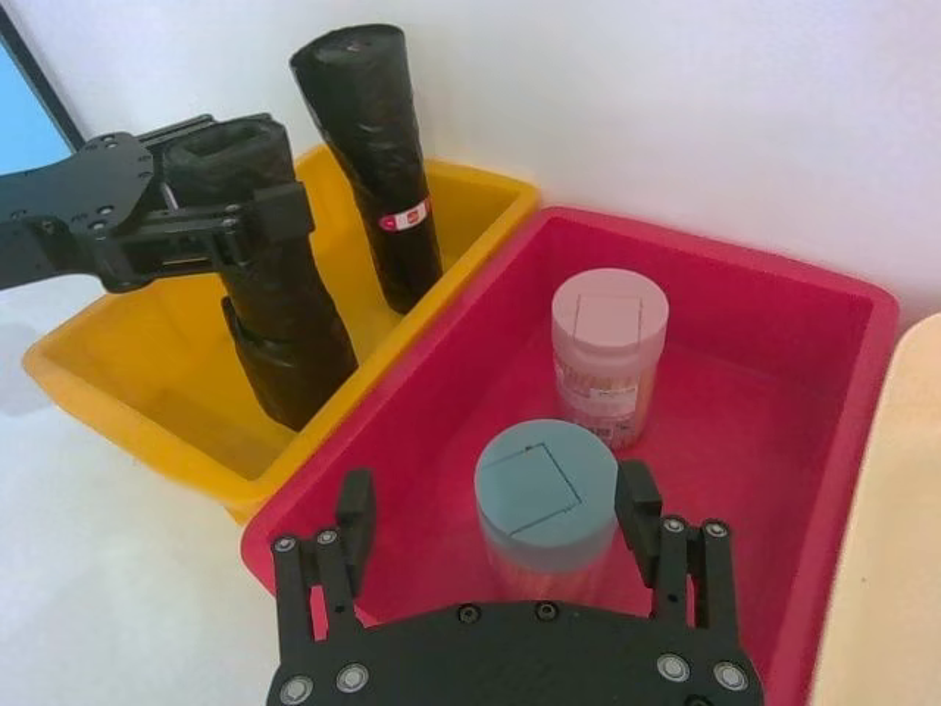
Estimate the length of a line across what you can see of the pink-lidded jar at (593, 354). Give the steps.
Actual size ~ 4.5 cm
Edges: (553, 348), (658, 364)
Size in the image = sqrt((658 - 553)**2 + (364 - 348)**2) = 106 px
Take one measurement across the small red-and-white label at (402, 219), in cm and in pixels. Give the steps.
Actual size ~ 2.8 cm
Edges: (382, 228), (427, 210)
Size in the image = sqrt((427 - 382)**2 + (228 - 210)**2) = 48 px
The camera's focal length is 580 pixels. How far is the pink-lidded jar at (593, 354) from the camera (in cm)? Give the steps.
Depth = focal length * actual size / size in the image = 580 * 4.5 / 106 = 24.6 cm
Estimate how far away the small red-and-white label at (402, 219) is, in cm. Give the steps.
Depth = focal length * actual size / size in the image = 580 * 2.8 / 48 = 33.8 cm
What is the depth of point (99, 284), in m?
0.428
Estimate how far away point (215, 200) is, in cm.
21.1
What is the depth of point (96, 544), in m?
0.293
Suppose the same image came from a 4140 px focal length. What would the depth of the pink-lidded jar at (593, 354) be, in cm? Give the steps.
Depth = focal length * actual size / size in the image = 4140 * 4.5 / 106 = 175.8 cm
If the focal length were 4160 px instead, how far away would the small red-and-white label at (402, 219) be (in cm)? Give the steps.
Depth = focal length * actual size / size in the image = 4160 * 2.8 / 48 = 242.7 cm
